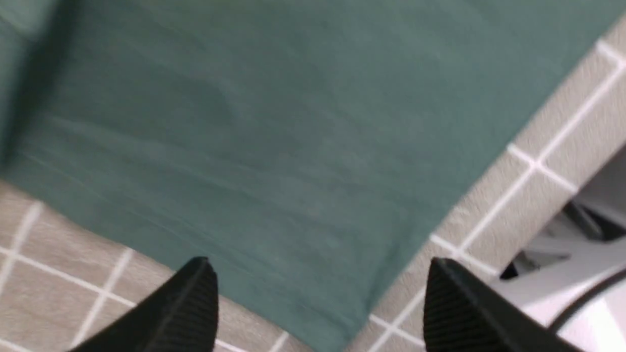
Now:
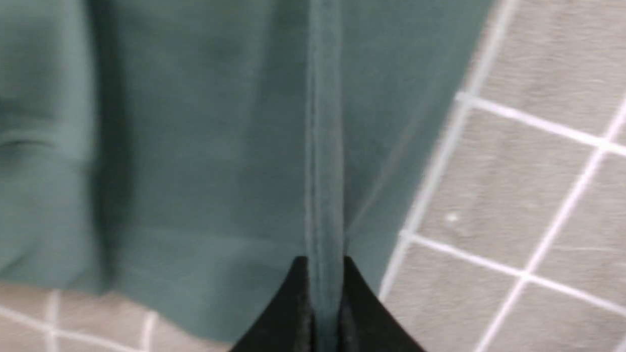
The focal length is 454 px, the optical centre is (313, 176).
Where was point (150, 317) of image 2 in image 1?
[33, 211]
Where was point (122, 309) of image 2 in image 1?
[3, 200]
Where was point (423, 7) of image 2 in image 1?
out of view
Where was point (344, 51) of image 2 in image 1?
out of view
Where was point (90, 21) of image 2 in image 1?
out of view
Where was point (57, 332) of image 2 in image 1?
out of view
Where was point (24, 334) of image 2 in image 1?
out of view
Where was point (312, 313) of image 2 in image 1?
on the gripper
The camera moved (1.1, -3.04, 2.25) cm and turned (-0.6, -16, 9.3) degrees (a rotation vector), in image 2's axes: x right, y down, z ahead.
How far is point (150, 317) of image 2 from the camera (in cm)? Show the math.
Match in image 1: (33, 211)
Lens distortion: small
With the camera's turn undone = (33, 211) rotated by (0.6, 16, -9.3) degrees = (193, 233)
Shift in y = 233 - 317 = -84 px
Pixels from centre = 233 - 176 = 57 px
Depth = (focal length * move down - pixels from centre * move ahead) / shift = (454 * (-3.04) - 57 * 2.25) / (-84) = (-1380.16 - 128.25) / (-84) = -1508.41 / (-84) = 18.0 cm
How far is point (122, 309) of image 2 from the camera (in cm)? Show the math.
Match in image 1: (3, 200)
Lens distortion: small
With the camera's turn undone = (3, 200) rotated by (0.6, 16, -9.3) degrees = (169, 226)
Shift in y = 226 - 309 = -83 px
Pixels from centre = 226 - 176 = 50 px
Depth = (focal length * move down - pixels from centre * move ahead) / shift = (454 * (-3.04) - 50 * 2.25) / (-83) = (-1380.16 - 112.5) / (-83) = -1492.66 / (-83) = 18.0 cm
